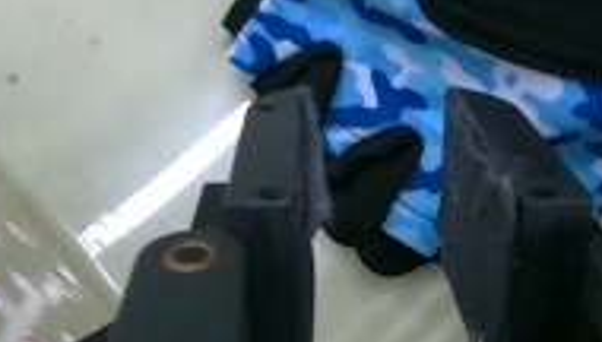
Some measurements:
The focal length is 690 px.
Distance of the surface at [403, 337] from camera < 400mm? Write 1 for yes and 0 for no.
1
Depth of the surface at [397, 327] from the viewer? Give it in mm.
Roughly 161mm.
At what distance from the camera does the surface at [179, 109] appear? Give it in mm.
Roughly 172mm.
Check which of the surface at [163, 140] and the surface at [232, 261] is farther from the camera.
The surface at [163, 140].
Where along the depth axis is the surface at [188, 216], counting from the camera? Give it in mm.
Roughly 168mm.
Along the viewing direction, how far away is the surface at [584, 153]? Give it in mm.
Roughly 148mm.
